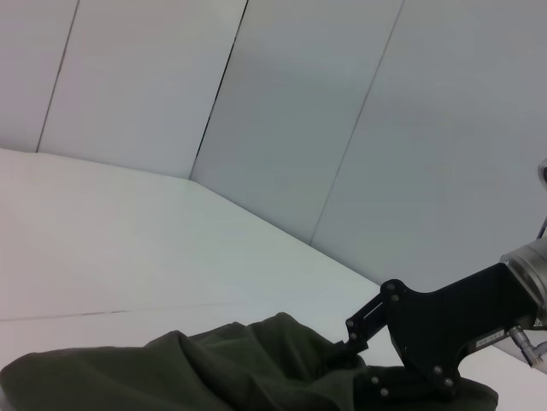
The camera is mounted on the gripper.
Where along the depth axis is point (134, 94), counting from the camera (centimeters)? Answer: 106.4 centimetres
Which is closer to where the photo was taken from, point (422, 120) or point (30, 389)? Answer: Point (30, 389)
how far away is point (134, 94) from point (30, 389)
In centimeters, please. Answer: 82.9 centimetres
Please compute the straight-line distance between point (150, 375) and point (71, 29). In centimeters, please. Answer: 76.9 centimetres
What's the distance from my viewpoint to point (98, 230) (centimeters)? Answer: 69.1 centimetres
Is point (150, 375) at less than 20 centimetres from the camera? Write 1 for yes and 0 for no. Answer: 0
